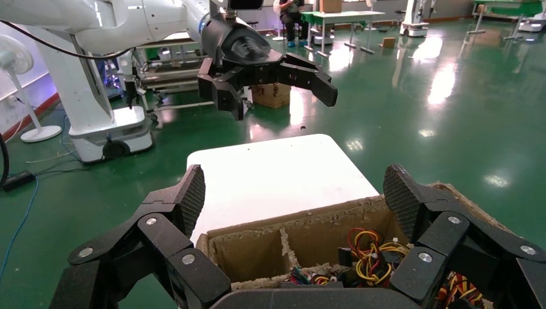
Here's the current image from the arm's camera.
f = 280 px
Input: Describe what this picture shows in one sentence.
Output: A black gripper is held over a divided cardboard box containing colourful wires, with a white tabletop, another robot arm and a shiny green floor beyond it.
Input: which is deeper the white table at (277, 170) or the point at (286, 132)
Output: The point at (286, 132)
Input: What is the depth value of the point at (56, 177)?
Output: Approx. 2.18 meters
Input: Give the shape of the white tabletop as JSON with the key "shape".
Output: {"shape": "rectangular with rounded corners"}
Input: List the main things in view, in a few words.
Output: Robot grippers, cardboard box, wires, white tabletop, fan, green floor
